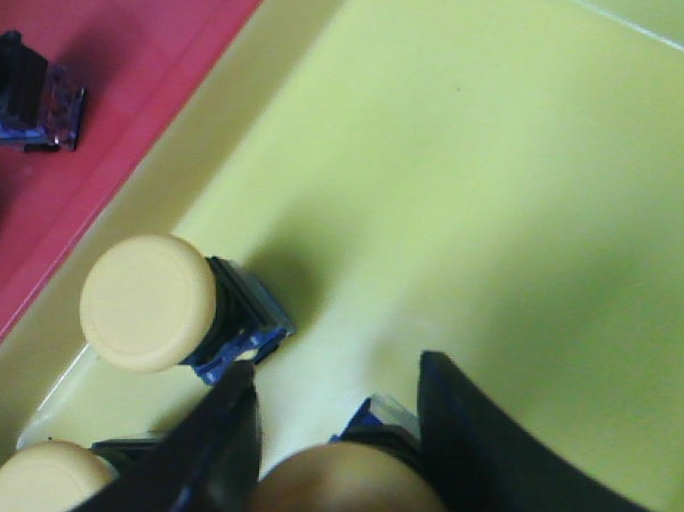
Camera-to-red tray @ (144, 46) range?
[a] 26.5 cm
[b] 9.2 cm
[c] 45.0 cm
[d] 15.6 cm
a
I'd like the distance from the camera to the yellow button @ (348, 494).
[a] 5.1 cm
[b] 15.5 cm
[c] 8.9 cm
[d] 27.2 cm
c
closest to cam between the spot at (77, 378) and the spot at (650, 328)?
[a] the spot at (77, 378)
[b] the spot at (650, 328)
b
